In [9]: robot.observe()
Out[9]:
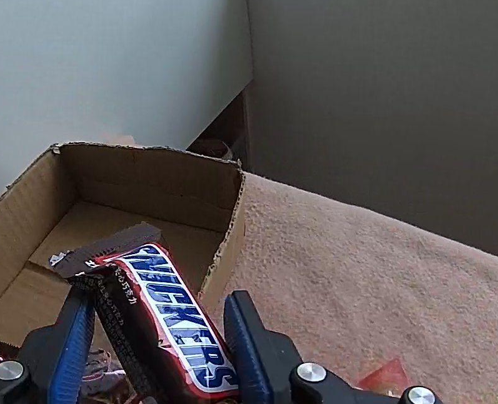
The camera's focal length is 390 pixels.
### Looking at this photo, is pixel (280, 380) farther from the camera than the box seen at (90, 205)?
no

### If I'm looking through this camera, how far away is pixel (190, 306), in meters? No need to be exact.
0.11 m from the camera.

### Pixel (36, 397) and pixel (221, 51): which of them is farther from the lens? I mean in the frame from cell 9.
Pixel (221, 51) is further.

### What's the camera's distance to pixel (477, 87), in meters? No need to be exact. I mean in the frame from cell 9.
Maybe 0.56 m.

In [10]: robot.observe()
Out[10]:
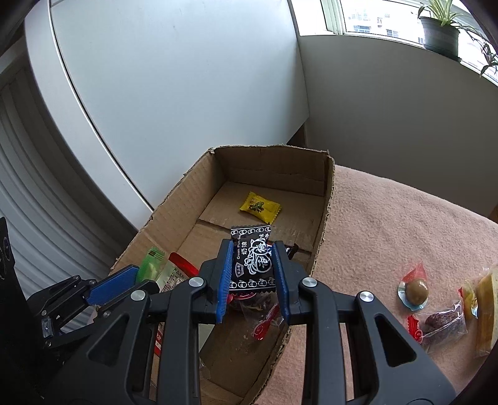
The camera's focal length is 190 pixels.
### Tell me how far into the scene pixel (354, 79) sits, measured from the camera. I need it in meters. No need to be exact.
Maybe 0.46 m.

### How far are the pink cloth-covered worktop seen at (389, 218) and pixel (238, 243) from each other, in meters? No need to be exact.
My estimate is 0.18 m.

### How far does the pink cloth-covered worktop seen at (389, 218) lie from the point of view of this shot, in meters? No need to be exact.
0.18 m or so.

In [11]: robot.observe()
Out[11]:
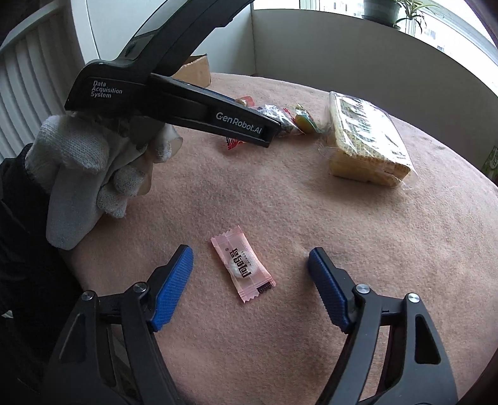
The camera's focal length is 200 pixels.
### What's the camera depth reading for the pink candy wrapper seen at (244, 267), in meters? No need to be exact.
Close to 0.11 m.

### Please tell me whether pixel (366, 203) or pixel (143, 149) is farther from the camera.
Pixel (366, 203) is more distant.

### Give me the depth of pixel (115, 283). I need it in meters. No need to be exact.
Pixel (115, 283) sits about 0.11 m away.

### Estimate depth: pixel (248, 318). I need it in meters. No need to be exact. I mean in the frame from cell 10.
About 0.15 m from the camera.

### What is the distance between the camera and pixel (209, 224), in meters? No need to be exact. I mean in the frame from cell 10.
Pixel (209, 224) sits about 0.24 m away.

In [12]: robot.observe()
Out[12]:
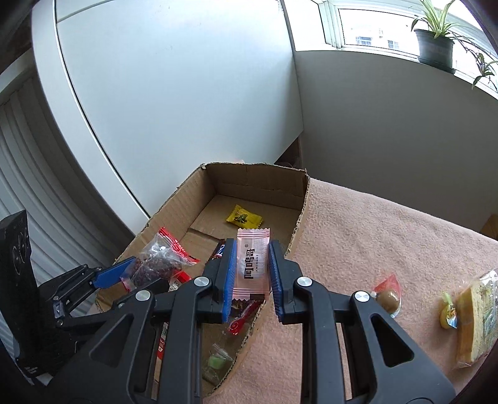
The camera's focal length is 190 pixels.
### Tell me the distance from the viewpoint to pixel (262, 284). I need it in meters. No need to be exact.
It's roughly 0.11 m from the lens.

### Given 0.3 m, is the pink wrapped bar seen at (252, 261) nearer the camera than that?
yes

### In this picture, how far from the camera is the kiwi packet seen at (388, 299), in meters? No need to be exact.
Its depth is about 0.13 m.

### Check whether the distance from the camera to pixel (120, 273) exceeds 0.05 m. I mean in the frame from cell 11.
yes

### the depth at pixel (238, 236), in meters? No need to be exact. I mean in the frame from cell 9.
0.25 m from the camera.

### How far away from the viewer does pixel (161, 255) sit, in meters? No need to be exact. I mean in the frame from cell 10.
Close to 0.14 m.

